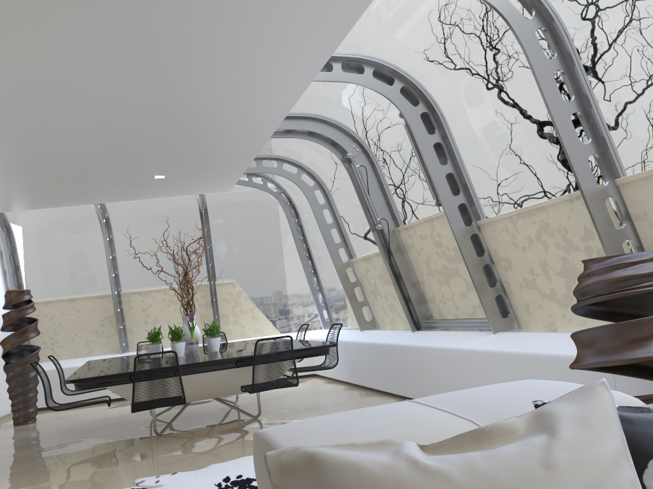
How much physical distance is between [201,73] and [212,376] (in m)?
2.91

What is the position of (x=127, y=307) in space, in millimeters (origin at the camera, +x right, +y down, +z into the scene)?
(-3276, 1036, 9325)

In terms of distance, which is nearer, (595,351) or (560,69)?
(595,351)

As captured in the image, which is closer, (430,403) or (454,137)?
(430,403)

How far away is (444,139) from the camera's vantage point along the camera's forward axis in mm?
5123

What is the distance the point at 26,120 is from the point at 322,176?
4002 millimetres

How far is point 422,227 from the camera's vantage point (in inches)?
233

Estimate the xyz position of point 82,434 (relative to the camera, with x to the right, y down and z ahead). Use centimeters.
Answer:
(-276, 215, 639)

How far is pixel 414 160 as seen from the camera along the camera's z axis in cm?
575

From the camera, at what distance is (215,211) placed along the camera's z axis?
30.4 ft

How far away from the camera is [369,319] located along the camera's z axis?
320 inches

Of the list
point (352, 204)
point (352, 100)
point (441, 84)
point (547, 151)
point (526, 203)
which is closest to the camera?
point (547, 151)

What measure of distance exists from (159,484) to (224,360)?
135 centimetres

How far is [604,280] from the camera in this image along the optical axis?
8.71 feet

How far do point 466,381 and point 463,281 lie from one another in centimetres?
104

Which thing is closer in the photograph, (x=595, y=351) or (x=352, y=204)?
(x=595, y=351)

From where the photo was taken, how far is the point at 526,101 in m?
4.15

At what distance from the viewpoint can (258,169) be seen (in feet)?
25.4

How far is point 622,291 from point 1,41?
12.0ft

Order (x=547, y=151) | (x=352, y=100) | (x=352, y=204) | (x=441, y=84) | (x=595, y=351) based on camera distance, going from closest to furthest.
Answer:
(x=595, y=351) → (x=547, y=151) → (x=441, y=84) → (x=352, y=100) → (x=352, y=204)

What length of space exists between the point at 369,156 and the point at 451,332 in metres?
2.18

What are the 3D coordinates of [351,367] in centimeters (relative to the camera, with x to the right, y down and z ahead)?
(34, 165, 762)

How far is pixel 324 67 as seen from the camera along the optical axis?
16.1ft
